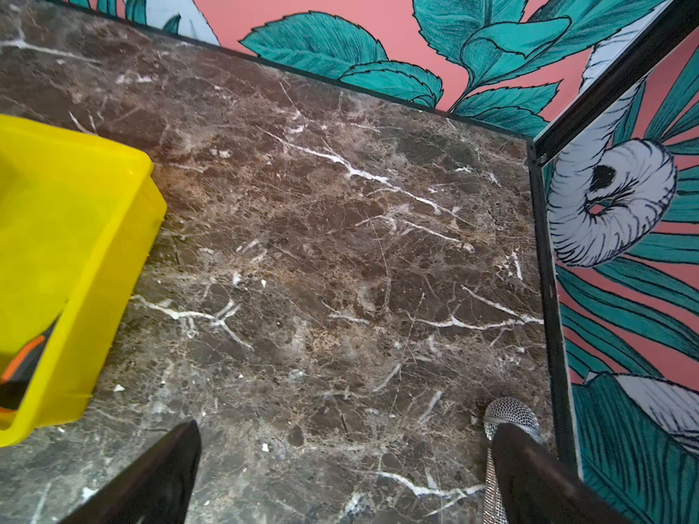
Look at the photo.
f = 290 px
Does point column 209, row 271 sit beyond the 70cm mark from the camera? (Y/N) -> N
What is the distance between the glittery silver cylinder near column 511, row 411 and point column 3, row 325, measured point to point? [cm] -> approx 49.6cm
Estimate depth: the glittery silver cylinder near column 511, row 411. [cm] -> The camera is 29.1cm from the glittery silver cylinder near column 511, row 411.
Estimate depth: point column 186, row 371. [cm] -> 29.0cm or so.
Estimate, in the real 3D scene, the distance from point column 296, row 353 to point column 186, row 371. [cm] -> Just about 11.0cm.
